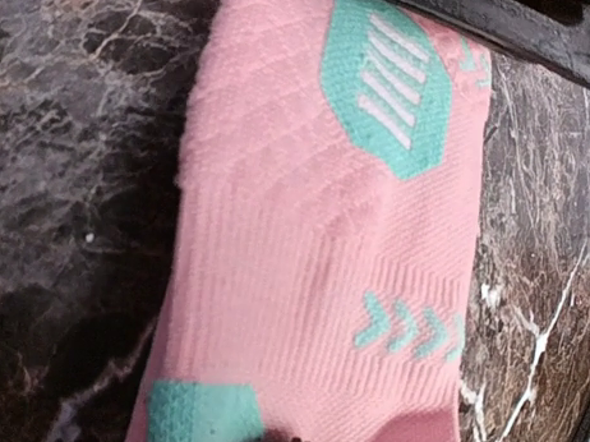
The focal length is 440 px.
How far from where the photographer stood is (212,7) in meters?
0.096

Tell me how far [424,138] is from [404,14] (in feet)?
0.119

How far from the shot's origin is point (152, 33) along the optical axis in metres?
0.087

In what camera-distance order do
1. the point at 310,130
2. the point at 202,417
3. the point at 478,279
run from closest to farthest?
the point at 202,417
the point at 310,130
the point at 478,279

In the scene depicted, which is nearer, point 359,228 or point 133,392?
point 133,392

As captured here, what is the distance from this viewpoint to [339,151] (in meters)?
0.103

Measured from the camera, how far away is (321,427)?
0.320ft

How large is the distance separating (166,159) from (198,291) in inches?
1.13

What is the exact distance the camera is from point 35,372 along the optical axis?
0.226ft

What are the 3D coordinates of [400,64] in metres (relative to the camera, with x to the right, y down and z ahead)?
(0.029, -0.043, 0.114)

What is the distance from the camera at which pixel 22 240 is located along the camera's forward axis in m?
0.070

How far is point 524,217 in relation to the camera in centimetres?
18.9

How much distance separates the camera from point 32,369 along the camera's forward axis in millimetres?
69

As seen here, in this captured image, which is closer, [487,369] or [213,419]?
[213,419]

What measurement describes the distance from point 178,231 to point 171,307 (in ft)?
0.047

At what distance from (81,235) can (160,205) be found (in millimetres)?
18

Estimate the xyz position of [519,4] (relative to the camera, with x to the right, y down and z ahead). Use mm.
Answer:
(51, -48, 81)

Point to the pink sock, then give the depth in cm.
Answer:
(313, 266), 9.8 cm
